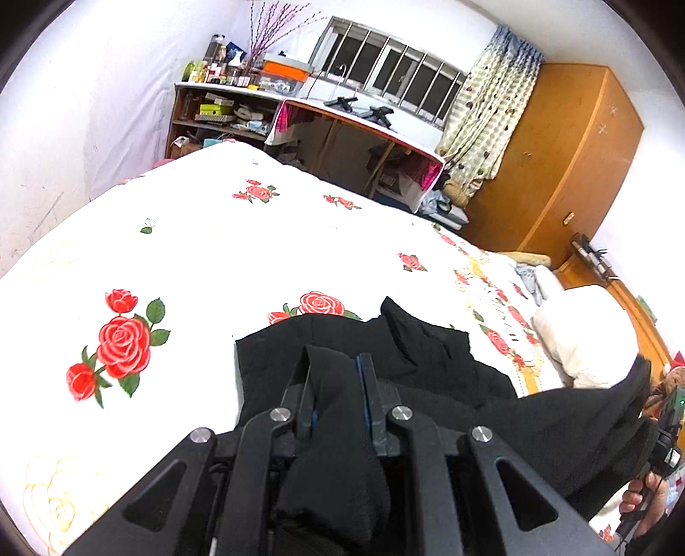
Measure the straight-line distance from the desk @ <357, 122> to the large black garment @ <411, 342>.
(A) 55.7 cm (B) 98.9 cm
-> B
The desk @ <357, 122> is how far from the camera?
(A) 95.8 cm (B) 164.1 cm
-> A
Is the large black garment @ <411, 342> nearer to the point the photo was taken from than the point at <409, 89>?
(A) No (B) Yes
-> B
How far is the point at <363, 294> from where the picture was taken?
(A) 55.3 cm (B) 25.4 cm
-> A
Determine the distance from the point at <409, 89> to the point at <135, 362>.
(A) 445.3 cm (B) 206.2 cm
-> B
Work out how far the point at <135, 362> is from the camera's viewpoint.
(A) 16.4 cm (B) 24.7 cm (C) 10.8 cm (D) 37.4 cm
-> B
